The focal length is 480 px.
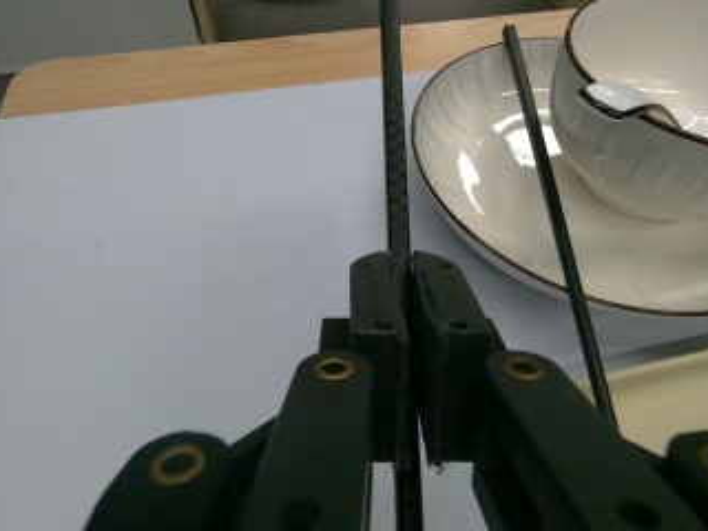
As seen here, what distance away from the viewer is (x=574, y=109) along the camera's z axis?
18.8 centimetres

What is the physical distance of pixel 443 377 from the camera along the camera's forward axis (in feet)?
0.250

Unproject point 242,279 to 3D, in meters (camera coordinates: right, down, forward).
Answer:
(-0.049, 0.006, 0.209)

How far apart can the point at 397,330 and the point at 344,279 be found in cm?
13.4

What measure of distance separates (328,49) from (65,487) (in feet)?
1.038

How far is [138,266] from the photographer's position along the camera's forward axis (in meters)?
0.212

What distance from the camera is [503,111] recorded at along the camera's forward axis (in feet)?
0.866

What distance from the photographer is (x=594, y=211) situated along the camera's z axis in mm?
227

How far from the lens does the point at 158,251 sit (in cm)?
21.8

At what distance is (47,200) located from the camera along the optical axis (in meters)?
0.235

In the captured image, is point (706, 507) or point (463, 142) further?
point (463, 142)

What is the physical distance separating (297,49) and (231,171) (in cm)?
15.5

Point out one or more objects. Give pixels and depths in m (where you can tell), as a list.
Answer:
- thin black chopstick [392, 133]
- white plate [481, 167]: 0.243 m
- white bowl [702, 133]
- white spoon [622, 102]: 0.148 m

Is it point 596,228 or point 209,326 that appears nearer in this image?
point 209,326

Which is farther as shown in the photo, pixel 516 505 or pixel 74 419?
pixel 74 419

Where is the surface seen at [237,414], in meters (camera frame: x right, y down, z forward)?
(-0.042, 0.054, 0.174)

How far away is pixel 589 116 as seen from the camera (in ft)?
0.587

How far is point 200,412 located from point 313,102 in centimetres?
18.8
